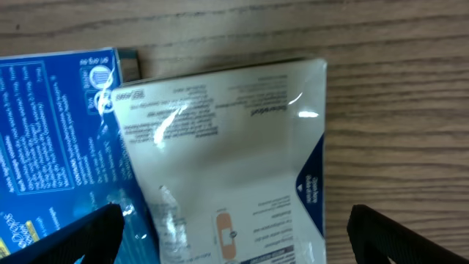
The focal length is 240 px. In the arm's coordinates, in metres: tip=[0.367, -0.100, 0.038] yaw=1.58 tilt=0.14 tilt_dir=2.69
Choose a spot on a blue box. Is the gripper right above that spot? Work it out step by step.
Blue box: at (67, 174)
Where the gripper would land: (230, 207)
Error right in the image ≈ -0.071 m
Error up in the image ≈ 0.013 m
Image right, in the arm's axes = (cos(yaw), sin(yaw)) = (cos(1.58), sin(1.58)) = (-0.009, 1.000)
Image up, in the arm's axes = (-sin(yaw), cos(yaw)) = (-1.000, -0.009)
Move = error right × image right + error up × image up = -0.071 × (-0.009, 1.000) + 0.013 × (-1.000, -0.009) = (-0.012, -0.071) m
Goal = tip + move = (0.367, -0.100) + (-0.012, -0.071) = (0.355, -0.171) m
Distance to move = √((-0.012)² + (-0.071)²) = 0.072 m
Lined up (within 0.02 m)? 0.072 ≥ 0.02, so no
